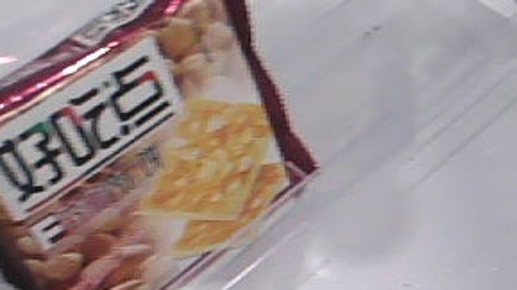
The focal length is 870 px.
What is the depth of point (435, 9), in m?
0.53
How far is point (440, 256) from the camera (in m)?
0.43
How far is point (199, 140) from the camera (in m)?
0.38
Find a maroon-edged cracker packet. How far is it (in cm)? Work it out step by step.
Position in the image: (118, 162)
Endpoints: (59, 43), (206, 259)
Apparent span = √((206 - 59)² + (259 - 43)²) = 261 px
True span ≈ 11.4 cm
Distance from the camera = focal length × true span / apparent span = 870 × 11.4 / 261 = 38.0 cm
